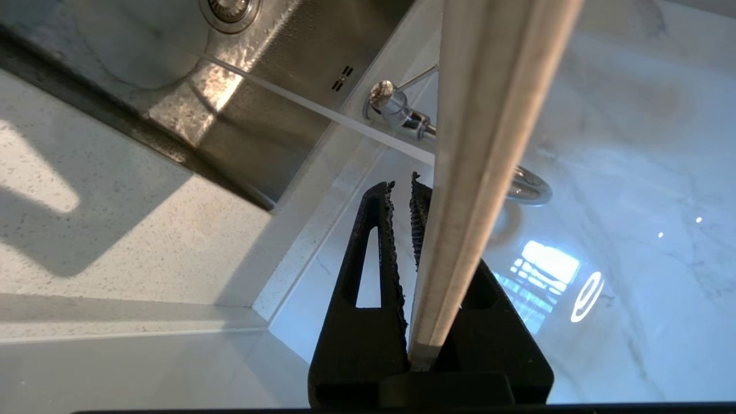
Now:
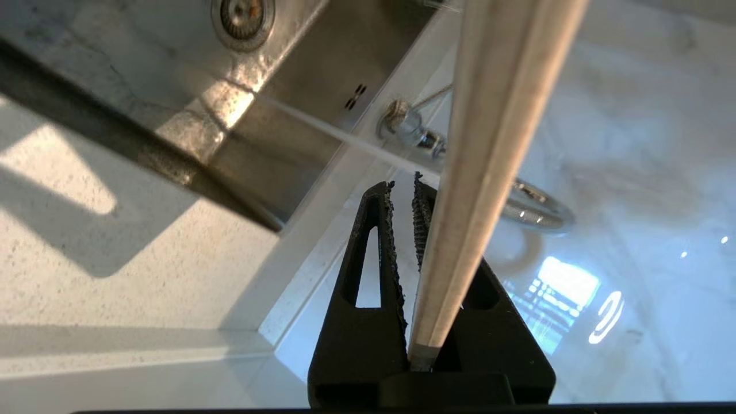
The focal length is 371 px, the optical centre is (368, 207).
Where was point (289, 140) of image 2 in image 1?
[278, 121]
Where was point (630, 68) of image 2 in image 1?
[604, 49]
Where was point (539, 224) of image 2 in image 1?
[517, 195]
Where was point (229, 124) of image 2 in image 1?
[217, 106]
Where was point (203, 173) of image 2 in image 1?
[193, 154]
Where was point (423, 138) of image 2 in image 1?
[408, 118]
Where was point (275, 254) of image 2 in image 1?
[268, 232]
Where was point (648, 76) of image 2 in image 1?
[621, 57]
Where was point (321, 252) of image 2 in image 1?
[311, 230]
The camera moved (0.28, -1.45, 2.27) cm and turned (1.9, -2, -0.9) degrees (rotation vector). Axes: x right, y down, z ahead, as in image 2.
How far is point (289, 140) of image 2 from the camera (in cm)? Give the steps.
Same point in image 1: (278, 121)
Lens distortion: small
With the camera's turn undone = (278, 121) rotated by (-1.9, 2, 0.9) degrees = (293, 133)
Parallax in y = 133 - 140 = -7 px, too small to triangulate
Estimated depth: about 61.9 cm
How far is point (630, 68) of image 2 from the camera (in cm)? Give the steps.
Same point in image 1: (604, 49)
Lens distortion: small
With the camera's turn undone = (604, 49) rotated by (-1.9, 2, 0.9) degrees = (622, 64)
Parallax in x = 622 - 630 = -8 px, too small to triangulate
Estimated depth: about 57.9 cm
